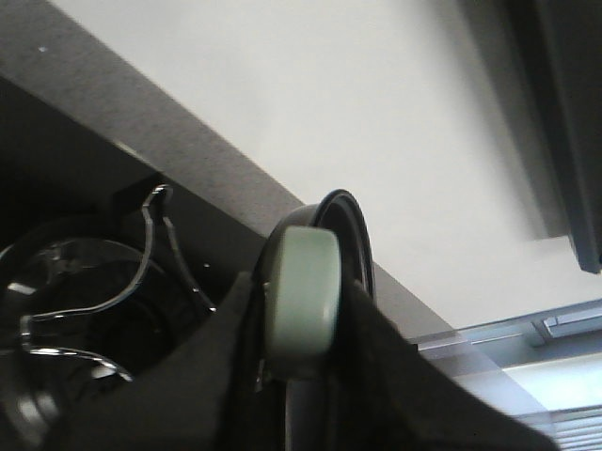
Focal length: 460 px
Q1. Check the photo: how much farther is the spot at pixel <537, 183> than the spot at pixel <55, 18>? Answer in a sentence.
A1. Subtracting the depth of the spot at pixel <55, 18> from that of the spot at pixel <537, 183> gives 25.8 cm.

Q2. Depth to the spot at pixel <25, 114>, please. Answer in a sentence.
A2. Seen from the camera, the spot at pixel <25, 114> lies at a depth of 31.5 cm.

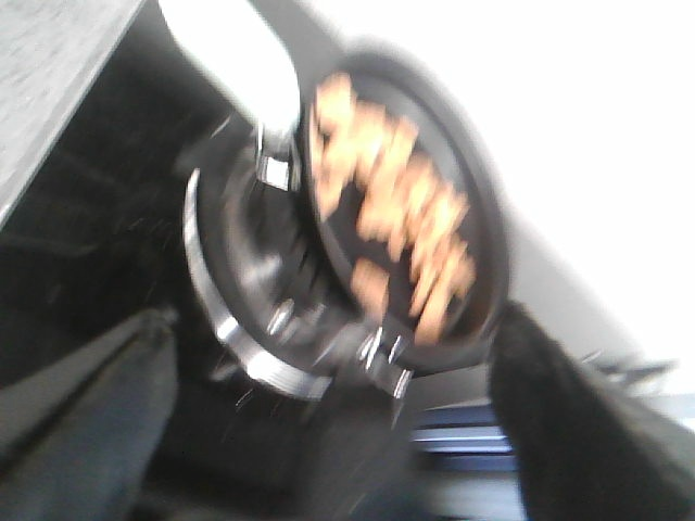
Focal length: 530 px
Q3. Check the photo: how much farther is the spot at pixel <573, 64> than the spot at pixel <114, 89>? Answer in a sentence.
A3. Subtracting the depth of the spot at pixel <114, 89> from that of the spot at pixel <573, 64> gives 23.2 cm.

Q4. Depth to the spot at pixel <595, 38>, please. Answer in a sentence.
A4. Seen from the camera, the spot at pixel <595, 38> lies at a depth of 47.2 cm.

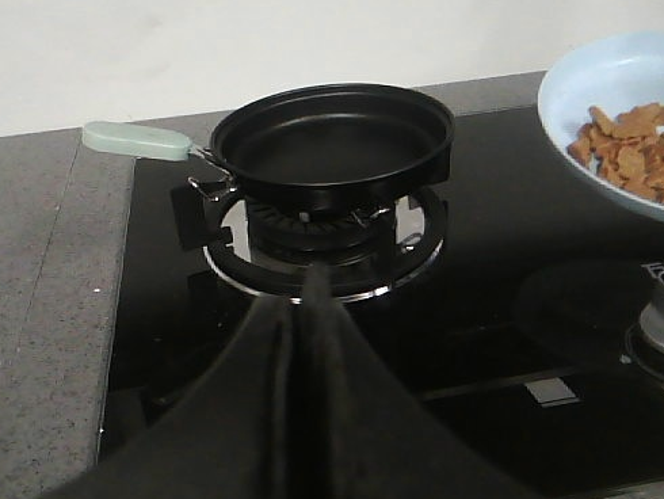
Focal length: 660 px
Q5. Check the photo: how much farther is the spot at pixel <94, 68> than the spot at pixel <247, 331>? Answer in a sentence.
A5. Subtracting the depth of the spot at pixel <247, 331> from that of the spot at pixel <94, 68> gives 55.2 cm.

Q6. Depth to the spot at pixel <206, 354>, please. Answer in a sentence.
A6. Seen from the camera, the spot at pixel <206, 354> lies at a depth of 39.8 cm.

